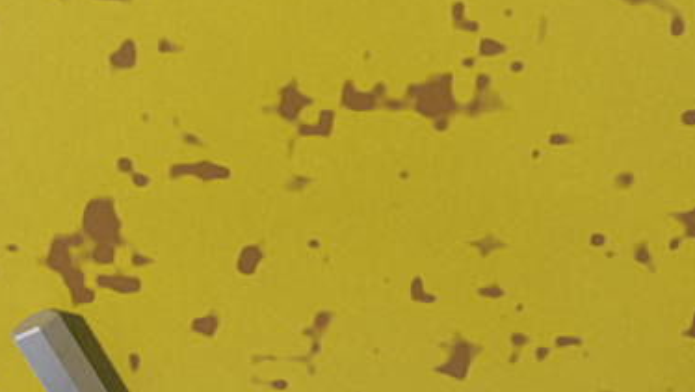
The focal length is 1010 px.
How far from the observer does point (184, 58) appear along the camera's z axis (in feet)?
0.45

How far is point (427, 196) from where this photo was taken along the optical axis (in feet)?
0.47

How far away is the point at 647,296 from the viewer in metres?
0.15

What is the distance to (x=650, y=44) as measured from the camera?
0.14 metres

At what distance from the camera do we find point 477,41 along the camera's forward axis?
136 mm

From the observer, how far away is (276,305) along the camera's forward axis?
148 millimetres

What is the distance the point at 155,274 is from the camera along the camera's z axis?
0.15 meters

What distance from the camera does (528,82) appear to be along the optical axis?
13.8cm

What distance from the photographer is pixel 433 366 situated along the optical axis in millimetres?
152
